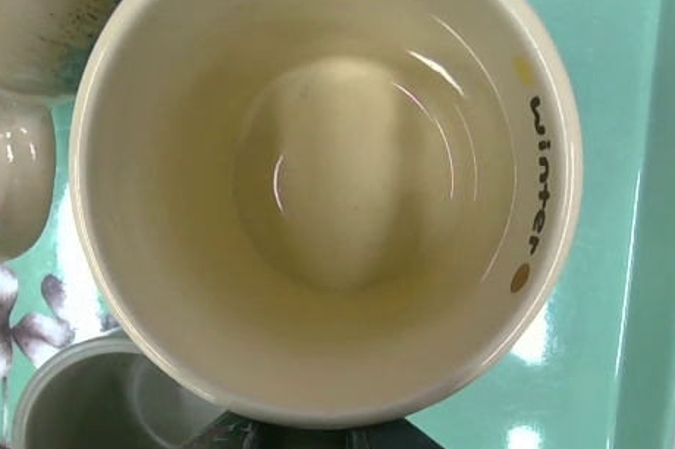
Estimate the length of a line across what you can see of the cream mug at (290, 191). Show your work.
Actual span: about 8.6 cm
Opposite edges: (72, 191), (580, 191)
Span in the image = 580 - 72 = 508 px
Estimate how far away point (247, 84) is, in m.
0.13
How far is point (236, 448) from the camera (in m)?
0.09
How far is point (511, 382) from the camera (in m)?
0.19
